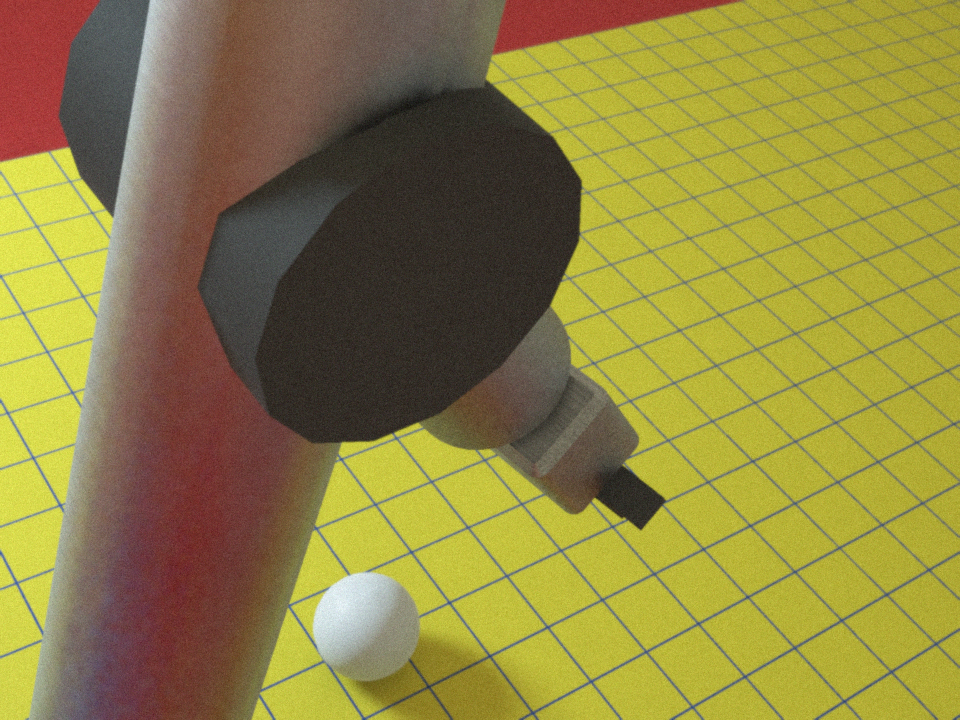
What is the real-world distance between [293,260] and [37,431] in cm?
77.4

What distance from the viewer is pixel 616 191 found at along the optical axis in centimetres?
139.0

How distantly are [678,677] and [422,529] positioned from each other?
22.0cm

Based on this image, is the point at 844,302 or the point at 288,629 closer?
the point at 288,629

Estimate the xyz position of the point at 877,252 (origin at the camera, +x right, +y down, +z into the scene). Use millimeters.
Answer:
(415, -112, 1386)

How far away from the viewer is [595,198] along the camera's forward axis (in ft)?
4.508

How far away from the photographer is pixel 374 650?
86.8 cm

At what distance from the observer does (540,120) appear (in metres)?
1.465

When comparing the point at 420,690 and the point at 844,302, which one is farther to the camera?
the point at 844,302

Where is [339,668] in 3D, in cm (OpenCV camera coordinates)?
(-9.3, 20.4, 88.0)

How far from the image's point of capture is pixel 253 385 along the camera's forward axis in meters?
0.347

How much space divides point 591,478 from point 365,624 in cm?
39.0

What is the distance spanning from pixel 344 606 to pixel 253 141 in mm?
595

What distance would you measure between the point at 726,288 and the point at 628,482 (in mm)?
800

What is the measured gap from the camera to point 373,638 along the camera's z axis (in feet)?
2.843

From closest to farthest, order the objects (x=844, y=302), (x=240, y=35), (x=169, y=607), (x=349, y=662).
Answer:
(x=240, y=35) < (x=169, y=607) < (x=349, y=662) < (x=844, y=302)

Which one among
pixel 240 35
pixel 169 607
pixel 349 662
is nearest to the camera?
pixel 240 35

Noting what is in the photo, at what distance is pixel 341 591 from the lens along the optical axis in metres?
0.883

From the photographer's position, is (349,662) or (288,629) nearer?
(349,662)

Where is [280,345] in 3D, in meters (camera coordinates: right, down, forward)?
(-0.050, -0.004, 0.333)

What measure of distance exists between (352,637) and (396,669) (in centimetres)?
4.4

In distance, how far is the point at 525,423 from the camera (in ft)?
1.588

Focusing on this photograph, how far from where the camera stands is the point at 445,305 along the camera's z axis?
1.199 feet
